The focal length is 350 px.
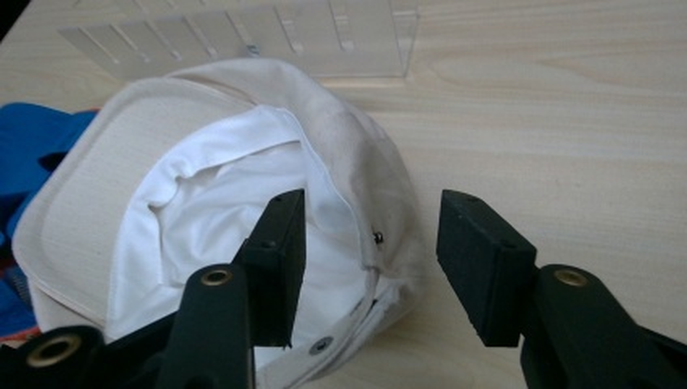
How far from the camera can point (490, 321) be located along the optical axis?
0.237ft

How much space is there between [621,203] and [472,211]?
15.2 centimetres

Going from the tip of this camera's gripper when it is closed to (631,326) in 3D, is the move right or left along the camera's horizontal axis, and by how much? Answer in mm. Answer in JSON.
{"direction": "right", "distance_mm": 37}

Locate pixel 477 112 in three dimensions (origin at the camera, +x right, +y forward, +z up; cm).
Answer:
(8.7, 22.9, 5.3)

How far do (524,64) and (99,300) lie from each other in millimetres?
322

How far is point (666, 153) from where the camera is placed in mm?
188

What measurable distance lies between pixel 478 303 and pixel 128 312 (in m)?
0.223

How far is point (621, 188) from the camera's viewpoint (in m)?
0.188

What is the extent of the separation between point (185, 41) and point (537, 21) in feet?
0.854

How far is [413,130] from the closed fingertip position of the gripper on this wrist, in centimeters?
13.9

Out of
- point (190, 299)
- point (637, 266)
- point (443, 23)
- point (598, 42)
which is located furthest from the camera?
point (443, 23)

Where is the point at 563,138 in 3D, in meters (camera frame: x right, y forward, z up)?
(0.130, 0.206, 0.033)

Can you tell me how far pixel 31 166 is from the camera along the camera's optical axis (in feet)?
1.009

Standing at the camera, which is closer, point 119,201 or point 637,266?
point 637,266

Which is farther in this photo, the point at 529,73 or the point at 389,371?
the point at 529,73

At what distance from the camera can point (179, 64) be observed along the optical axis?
302mm

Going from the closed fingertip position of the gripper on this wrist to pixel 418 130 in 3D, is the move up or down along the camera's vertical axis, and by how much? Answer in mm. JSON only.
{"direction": "up", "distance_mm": 49}

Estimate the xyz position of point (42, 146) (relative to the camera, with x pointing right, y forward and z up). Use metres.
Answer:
(-0.259, 0.302, 0.041)

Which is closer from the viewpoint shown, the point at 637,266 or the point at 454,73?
the point at 637,266

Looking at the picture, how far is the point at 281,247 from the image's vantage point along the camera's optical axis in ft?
0.240

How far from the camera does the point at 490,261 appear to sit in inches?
2.83

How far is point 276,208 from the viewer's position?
3.59 inches

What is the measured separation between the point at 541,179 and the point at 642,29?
0.120 m

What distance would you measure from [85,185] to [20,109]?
152mm

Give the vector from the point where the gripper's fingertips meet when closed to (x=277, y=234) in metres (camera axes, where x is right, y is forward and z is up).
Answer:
(-0.023, -0.034, -0.002)

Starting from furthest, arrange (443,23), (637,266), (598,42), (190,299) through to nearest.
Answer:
(443,23), (598,42), (637,266), (190,299)

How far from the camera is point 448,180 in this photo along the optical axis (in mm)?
216
